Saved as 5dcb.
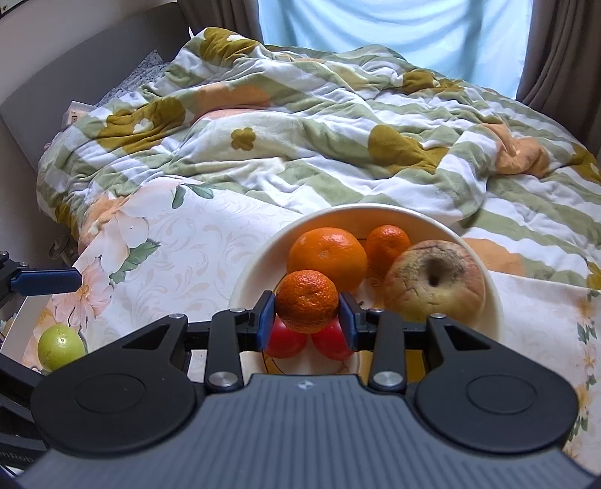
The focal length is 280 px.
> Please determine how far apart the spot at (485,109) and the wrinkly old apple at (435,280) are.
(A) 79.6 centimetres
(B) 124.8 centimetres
A
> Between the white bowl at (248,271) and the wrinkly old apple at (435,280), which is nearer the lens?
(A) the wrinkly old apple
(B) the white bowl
A
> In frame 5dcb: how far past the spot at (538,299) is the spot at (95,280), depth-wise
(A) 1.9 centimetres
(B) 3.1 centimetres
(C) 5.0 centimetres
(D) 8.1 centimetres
C
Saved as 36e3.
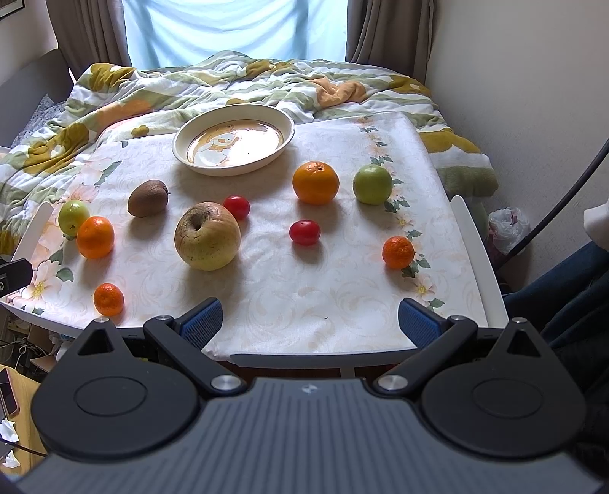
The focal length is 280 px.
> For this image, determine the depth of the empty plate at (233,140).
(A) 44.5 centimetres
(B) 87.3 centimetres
A
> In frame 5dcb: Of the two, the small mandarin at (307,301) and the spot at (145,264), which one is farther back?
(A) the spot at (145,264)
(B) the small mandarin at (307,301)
A
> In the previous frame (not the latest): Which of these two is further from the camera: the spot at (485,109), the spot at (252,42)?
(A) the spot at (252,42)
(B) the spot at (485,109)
A
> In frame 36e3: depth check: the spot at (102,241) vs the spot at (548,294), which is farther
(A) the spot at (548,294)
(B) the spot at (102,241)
A
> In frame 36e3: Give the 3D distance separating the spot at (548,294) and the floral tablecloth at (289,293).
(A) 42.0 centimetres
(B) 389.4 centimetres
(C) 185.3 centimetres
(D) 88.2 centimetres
A
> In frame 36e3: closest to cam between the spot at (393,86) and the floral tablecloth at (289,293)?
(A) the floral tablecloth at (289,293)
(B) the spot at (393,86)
A
